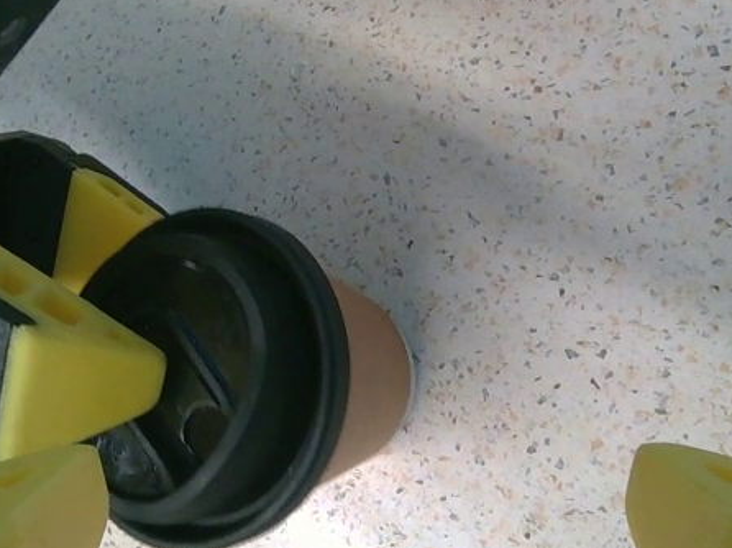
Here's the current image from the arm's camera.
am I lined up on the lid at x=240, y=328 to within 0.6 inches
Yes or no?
no
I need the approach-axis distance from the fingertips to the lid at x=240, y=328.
58 millimeters
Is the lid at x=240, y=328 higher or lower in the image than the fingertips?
higher
